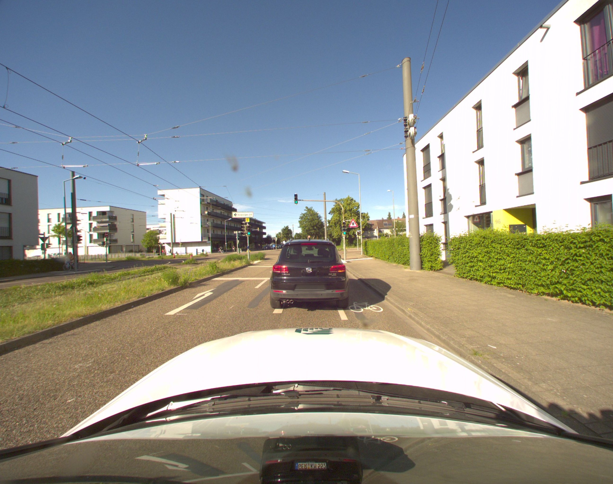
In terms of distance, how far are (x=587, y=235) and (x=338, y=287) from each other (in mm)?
4771

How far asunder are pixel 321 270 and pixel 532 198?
967cm

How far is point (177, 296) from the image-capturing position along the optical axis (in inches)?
266

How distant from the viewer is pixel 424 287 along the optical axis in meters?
6.80

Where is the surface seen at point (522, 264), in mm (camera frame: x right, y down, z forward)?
(5302, 581, 5747)

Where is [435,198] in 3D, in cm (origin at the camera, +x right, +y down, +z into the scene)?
(859, -284, 1576)

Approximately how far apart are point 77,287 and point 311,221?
59.8 metres

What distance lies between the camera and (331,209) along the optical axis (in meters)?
50.8

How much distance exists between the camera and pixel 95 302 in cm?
584

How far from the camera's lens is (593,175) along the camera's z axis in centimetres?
719

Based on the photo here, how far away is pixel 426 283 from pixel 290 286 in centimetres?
498

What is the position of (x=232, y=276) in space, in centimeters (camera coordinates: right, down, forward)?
(-378, 170, 1101)

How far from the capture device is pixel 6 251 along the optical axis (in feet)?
64.9

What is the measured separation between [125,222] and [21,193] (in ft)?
164

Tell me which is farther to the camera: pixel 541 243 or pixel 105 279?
pixel 105 279

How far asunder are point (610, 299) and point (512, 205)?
7.20 m

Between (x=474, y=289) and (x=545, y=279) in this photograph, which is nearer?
(x=545, y=279)

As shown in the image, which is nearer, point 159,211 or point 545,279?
point 545,279

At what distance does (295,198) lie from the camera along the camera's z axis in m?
19.5

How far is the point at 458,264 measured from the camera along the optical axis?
26.9ft

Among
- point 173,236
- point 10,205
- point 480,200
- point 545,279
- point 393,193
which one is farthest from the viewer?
point 173,236

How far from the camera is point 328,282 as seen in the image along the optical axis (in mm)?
4751

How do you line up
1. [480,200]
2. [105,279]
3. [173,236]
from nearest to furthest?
[105,279] → [480,200] → [173,236]
